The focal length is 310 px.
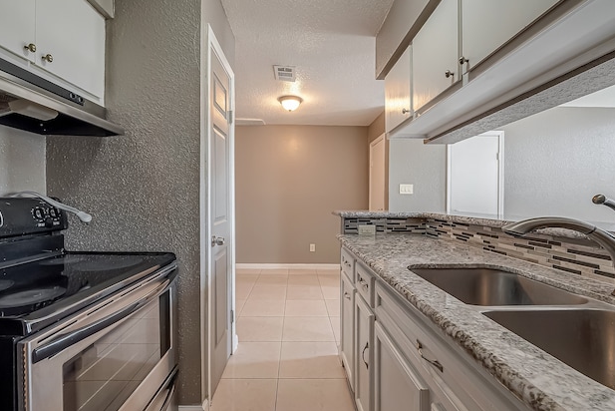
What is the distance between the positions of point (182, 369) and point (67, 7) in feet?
5.81

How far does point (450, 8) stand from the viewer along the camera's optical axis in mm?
1328

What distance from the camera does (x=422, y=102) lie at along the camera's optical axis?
1.59 meters

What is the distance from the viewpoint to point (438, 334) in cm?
71

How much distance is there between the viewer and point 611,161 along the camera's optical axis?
2.24m

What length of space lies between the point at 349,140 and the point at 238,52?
2.81m

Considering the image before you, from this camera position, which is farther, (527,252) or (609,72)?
(527,252)

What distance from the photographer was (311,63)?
2.91 metres

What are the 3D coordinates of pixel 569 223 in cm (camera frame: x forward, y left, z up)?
(82, -70, -5)

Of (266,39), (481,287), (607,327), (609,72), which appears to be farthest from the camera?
(266,39)

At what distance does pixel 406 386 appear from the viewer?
0.89m

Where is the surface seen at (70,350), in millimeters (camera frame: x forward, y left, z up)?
(853, 648, -396)

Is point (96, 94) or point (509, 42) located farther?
point (96, 94)

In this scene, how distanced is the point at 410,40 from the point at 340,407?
216 centimetres

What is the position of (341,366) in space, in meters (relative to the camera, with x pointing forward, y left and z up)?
(2.18, -0.24, -1.13)

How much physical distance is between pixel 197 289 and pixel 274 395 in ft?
2.75

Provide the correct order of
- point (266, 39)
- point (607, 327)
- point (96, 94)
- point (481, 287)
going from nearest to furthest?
point (607, 327) → point (481, 287) → point (96, 94) → point (266, 39)

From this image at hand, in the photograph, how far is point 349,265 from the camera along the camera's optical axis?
1.84 m

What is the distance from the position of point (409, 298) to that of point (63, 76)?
5.27 ft

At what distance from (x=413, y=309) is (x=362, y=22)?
6.97 ft

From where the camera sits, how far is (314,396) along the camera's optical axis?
187cm

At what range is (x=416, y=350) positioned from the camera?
2.74 ft

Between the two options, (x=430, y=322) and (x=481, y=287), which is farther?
(x=481, y=287)
